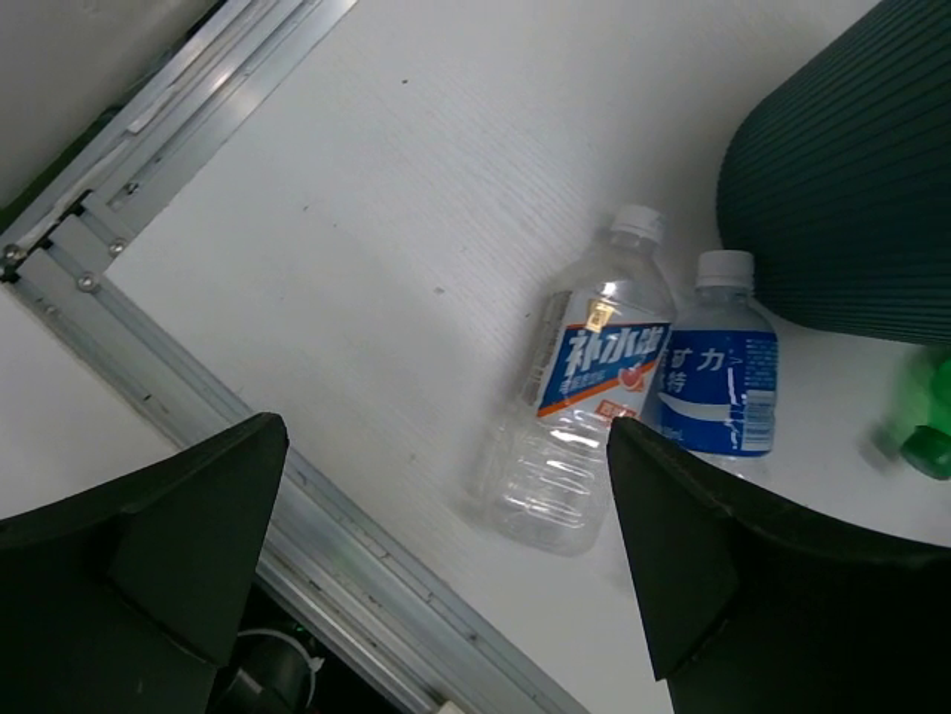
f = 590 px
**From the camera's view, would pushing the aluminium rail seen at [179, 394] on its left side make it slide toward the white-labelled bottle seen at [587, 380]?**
yes

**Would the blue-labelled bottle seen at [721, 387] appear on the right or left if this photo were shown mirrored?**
left

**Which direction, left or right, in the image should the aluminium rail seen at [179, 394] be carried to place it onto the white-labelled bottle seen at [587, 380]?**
right

